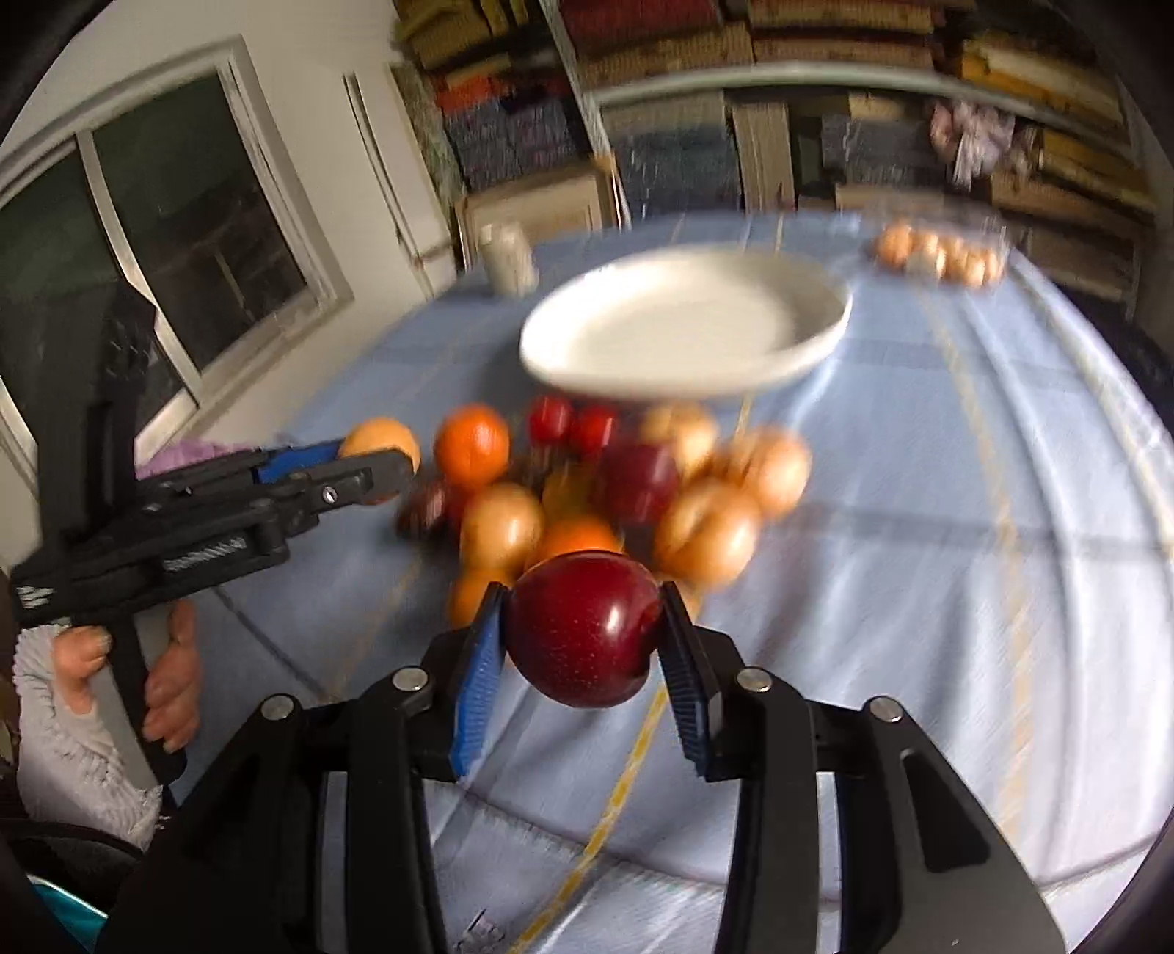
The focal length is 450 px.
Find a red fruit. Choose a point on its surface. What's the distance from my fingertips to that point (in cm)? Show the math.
Where the fingertips would meet: pixel (584, 607), depth ≈ 12.9 cm
Red fruit: pixel (585, 614), depth ≈ 9.7 cm
Ahead = object depth - fingertip depth = 9.7 - 12.9 = -3.2 cm
Right of the fingertips ≈ 0.0 cm
Down from the fingertips ≈ -0.7 cm
Distance = √(ahead² + right² + down²) = √((-3.2)² + 0.0² + (-0.7)²) = 3.3 cm
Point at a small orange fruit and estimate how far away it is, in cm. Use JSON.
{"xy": [470, 448], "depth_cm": 25.6}
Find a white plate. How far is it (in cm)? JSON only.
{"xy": [698, 319], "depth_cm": 36.0}
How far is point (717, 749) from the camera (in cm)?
6.1
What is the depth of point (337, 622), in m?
0.237
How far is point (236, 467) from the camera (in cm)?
16.0
